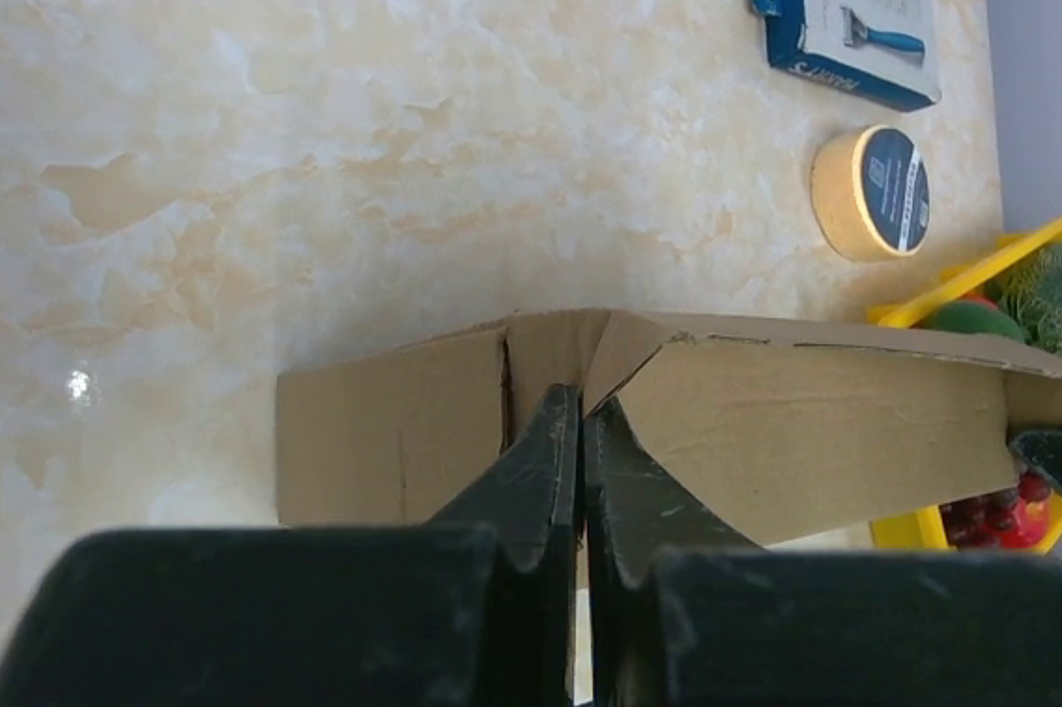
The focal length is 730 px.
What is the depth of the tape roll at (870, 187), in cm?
54.8
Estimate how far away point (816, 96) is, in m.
0.567
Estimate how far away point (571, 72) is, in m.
0.421
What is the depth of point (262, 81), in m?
0.315
